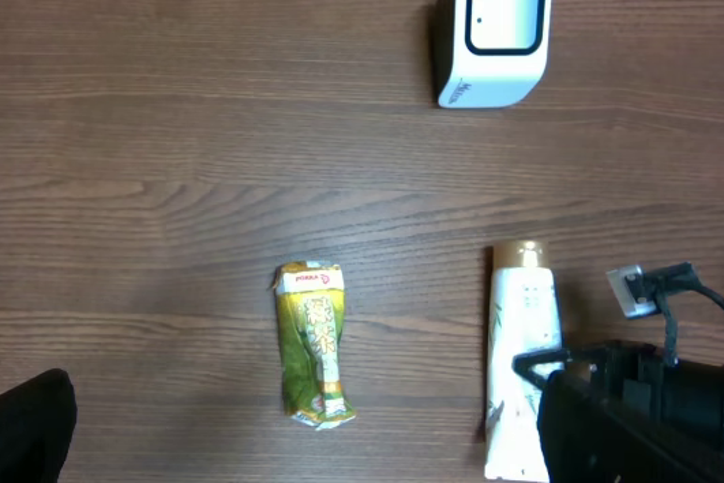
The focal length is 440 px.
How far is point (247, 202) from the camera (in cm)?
42.1
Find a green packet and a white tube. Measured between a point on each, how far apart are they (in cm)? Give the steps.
Green packet: at (311, 291), depth ≈ 37.1 cm
White tube: at (525, 324), depth ≈ 38.5 cm
Offset across the image ≈ 19.0 cm
Depth offset = 38.5 - 37.1 = 1.4 cm
Total distance = √(offset across the image² + depth offset²) = √(19.0² + 1.4²) = 19.1 cm
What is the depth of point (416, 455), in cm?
40.0
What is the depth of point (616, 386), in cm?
32.4
